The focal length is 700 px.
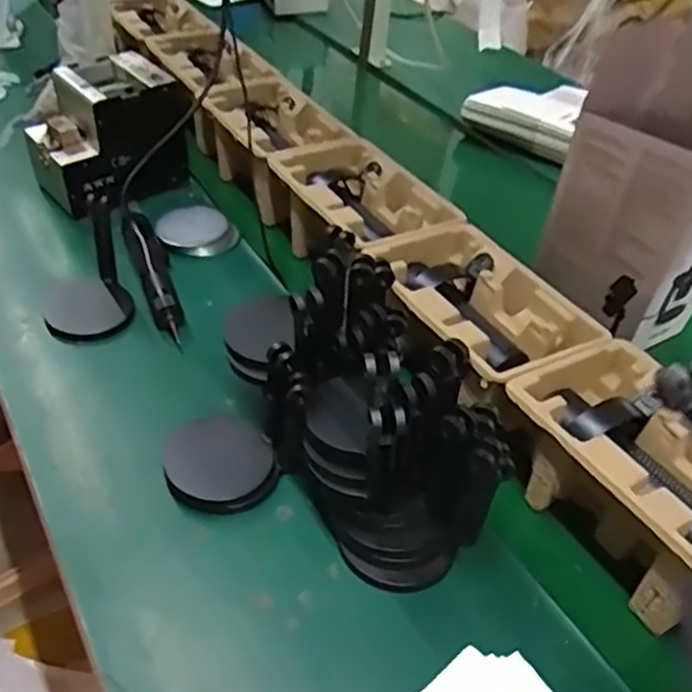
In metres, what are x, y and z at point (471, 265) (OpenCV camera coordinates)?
(0.129, -0.081, 0.765)

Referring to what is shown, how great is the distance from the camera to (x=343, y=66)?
5.852 ft

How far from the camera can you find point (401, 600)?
55.0 centimetres

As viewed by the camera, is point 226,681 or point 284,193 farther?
point 284,193

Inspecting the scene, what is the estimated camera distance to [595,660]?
53.4 cm

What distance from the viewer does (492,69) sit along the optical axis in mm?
1442

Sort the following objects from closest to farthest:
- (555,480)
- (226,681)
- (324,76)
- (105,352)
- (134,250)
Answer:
(226,681)
(555,480)
(105,352)
(134,250)
(324,76)

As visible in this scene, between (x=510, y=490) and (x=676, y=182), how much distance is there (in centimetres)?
33.7

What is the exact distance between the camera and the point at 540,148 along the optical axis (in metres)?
1.169

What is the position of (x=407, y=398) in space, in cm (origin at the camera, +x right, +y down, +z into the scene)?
(4.1, 3.7, 47.9)

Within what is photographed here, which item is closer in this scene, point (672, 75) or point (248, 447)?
point (248, 447)

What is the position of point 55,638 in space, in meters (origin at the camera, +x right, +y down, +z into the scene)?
(-0.539, 0.543, 1.207)

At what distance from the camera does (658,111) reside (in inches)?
31.37

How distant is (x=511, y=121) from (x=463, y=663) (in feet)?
3.125

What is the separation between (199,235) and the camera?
907 mm

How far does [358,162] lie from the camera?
0.931 metres

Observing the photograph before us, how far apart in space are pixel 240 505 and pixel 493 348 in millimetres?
280

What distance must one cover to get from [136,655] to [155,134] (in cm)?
68.0

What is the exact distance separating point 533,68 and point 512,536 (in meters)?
1.087

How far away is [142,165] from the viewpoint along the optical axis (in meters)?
0.949

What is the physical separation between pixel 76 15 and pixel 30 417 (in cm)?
78.3

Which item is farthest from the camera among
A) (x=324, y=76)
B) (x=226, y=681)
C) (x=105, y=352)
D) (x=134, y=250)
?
(x=324, y=76)
